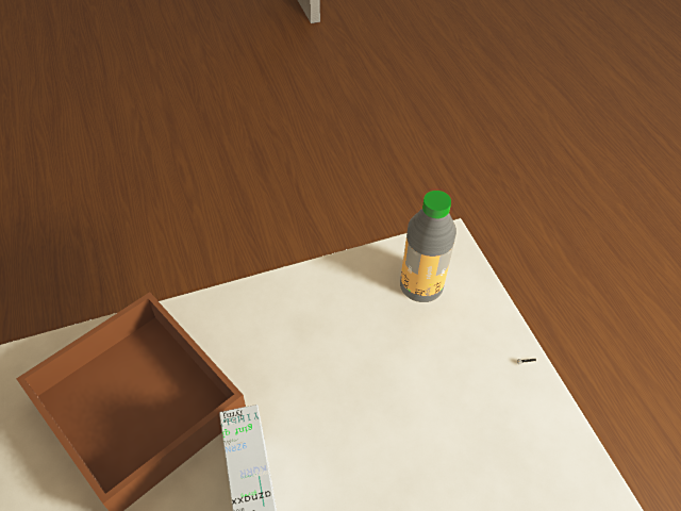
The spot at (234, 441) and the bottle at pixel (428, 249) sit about 29 centimetres from each other.
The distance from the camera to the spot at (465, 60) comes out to 213 centimetres.
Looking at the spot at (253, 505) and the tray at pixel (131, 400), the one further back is the tray at pixel (131, 400).
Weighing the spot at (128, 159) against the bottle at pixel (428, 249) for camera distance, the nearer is the bottle at pixel (428, 249).
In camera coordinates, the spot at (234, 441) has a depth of 62 centimetres.
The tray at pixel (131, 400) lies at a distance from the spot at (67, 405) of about 7 centimetres.
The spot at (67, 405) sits 73 centimetres from the camera.
